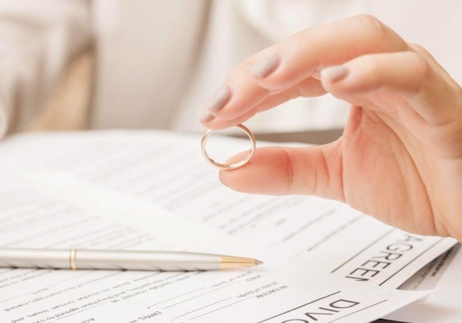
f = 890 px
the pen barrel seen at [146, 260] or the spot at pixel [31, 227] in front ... the pen barrel seen at [146, 260]
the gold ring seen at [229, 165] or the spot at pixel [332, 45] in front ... the spot at pixel [332, 45]
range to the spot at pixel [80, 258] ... 32 cm
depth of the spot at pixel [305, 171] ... 35 cm
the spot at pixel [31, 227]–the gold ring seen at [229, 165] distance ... 9 cm
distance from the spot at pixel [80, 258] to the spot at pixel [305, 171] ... 9 cm
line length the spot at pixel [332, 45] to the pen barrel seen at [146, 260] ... 10 cm
